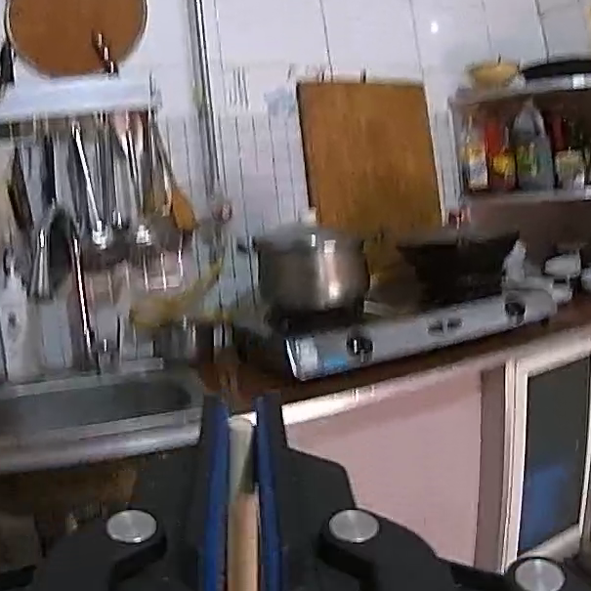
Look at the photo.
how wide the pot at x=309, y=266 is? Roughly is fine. 23cm
